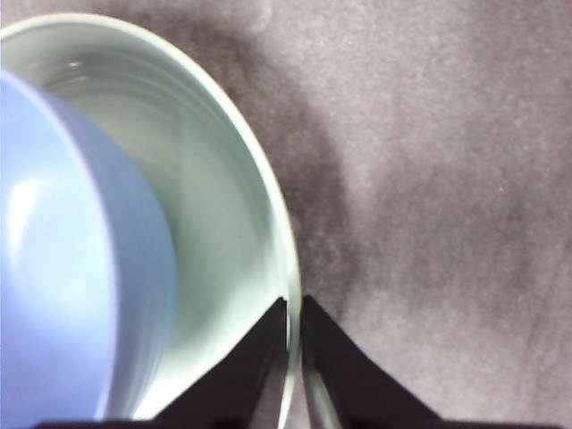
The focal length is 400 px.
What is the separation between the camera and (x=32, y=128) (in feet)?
0.511

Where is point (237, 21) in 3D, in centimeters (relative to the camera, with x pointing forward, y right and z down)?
(15.3, -2.1, -7.3)

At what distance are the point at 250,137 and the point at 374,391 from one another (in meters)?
0.076

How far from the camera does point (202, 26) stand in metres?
0.158

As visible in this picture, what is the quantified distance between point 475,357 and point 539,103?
8.0cm

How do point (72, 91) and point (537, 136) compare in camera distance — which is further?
point (72, 91)

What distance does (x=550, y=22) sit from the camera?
0.120 metres

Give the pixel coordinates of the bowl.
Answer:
(63, 267)

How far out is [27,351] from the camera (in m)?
0.165

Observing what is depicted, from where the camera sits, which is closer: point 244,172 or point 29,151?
point 244,172

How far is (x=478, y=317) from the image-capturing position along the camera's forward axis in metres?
0.125

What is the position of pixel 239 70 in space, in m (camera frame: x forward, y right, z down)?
(0.152, -0.020, -0.054)

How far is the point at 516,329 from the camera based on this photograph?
0.122 m

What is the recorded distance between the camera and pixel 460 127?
0.419ft

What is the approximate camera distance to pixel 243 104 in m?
0.152

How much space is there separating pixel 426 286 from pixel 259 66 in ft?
0.321

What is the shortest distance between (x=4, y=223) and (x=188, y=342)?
98 mm

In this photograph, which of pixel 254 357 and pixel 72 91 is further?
pixel 72 91
